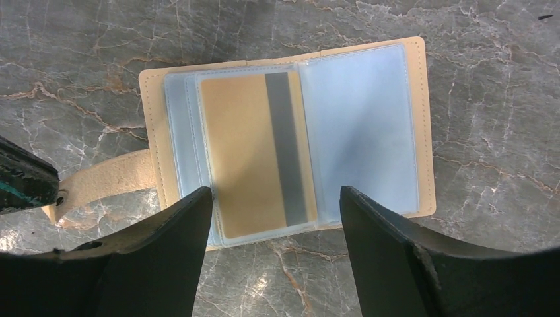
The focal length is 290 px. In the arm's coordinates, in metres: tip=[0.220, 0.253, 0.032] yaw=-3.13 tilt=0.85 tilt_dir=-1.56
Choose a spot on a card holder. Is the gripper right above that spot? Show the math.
Card holder: at (288, 130)
Where the gripper would land: (276, 190)
Gap right in the image ~ 0.007 m
Gap up in the image ~ 0.033 m
Image right, in the arm's axes = (cos(yaw), sin(yaw)) = (cos(-3.13), sin(-3.13)) = (-1.000, -0.012)
Image up, in the arm's axes = (-sin(yaw), cos(yaw)) = (0.012, -1.000)
Move = gap right * image right + gap up * image up = 0.007 * (-1.000, -0.012) + 0.033 * (0.012, -1.000) = (-0.007, -0.033) m
New position = tip + move = (0.220, 0.253) + (-0.007, -0.033) = (0.213, 0.220) m
Length of the move = sqrt((-0.007)**2 + (-0.033)**2) = 0.034 m
Lined up (within 0.02 m)? 0.034 >= 0.02, so no
